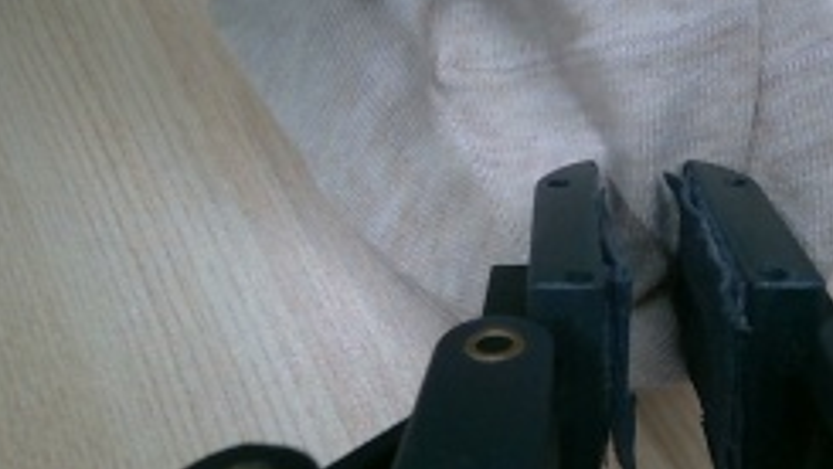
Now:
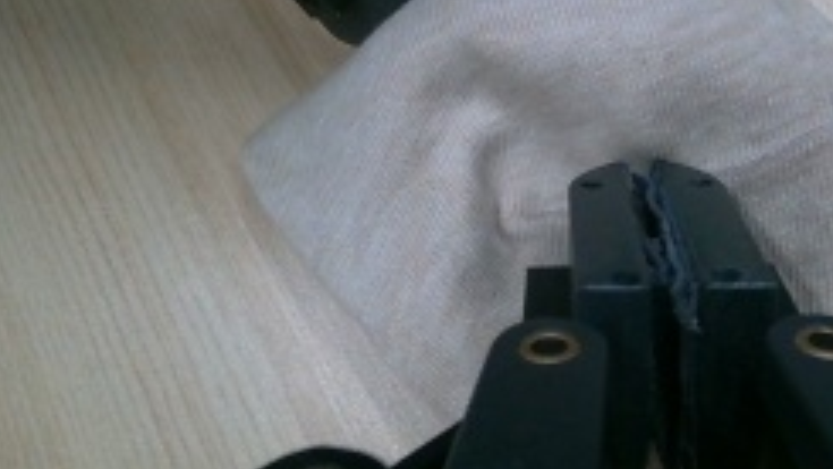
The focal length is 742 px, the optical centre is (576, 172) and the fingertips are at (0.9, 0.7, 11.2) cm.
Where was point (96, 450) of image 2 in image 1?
[95, 320]
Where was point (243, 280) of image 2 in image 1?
[232, 166]
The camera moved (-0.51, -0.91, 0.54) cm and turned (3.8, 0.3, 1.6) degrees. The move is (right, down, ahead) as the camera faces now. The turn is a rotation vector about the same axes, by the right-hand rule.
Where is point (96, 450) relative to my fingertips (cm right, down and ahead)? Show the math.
Match in image 1: (95, 320)
Lens distortion: small
With the camera's turn undone = (95, 320) rotated by (-3.8, -0.3, -1.6) degrees = (87, 386)
Shift in y = 386 - 450 = -64 px
Pixels from centre = 386 - 172 = 214 px
Depth = (focal length * move down - pixels from centre * move ahead) / shift = (742 * (-0.91) - 214 * 0.54) / (-64) = (-675.22 - 115.56) / (-64) = -790.78 / (-64) = 12.4 cm
Right of the camera = (x - centre x) * depth / focal length = (96 - 576) * 12.4 / 742 = -8.0 cm
Down from the camera = (y - centre y) * depth / focal length = (450 - 172) * 12.4 / 742 = 4.6 cm
Offset = (right, down, depth) - fingertips = (-8.0, 4.6, 12.4) - (0.9, 0.7, 11.2) = (-8.9, 3.9, 1.2) cm
Is that point where the fingertips would close? no
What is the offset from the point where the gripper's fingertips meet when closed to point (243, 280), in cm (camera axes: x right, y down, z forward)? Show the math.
Match in image 1: (232, 166)
Lens distortion: small
With the camera's turn undone = (232, 166) rotated by (-3.8, -0.3, -1.6) degrees = (227, 225)
Shift in y = 225 - 280 = -55 px
Pixels from centre = 225 - 172 = 53 px
Depth = (focal length * move down - pixels from centre * move ahead) / shift = (742 * (-0.91) - 53 * 0.54) / (-55) = (-675.22 - 28.62) / (-55) = -703.84 / (-55) = 12.8 cm
Right of the camera = (x - centre x) * depth / focal length = (243 - 576) * 12.8 / 742 = -5.7 cm
Down from the camera = (y - centre y) * depth / focal length = (280 - 172) * 12.8 / 742 = 1.9 cm
Offset = (right, down, depth) - fingertips = (-5.7, 1.9, 12.8) - (0.9, 0.7, 11.2) = (-6.6, 1.2, 1.6) cm
Is that point where the fingertips would close? no
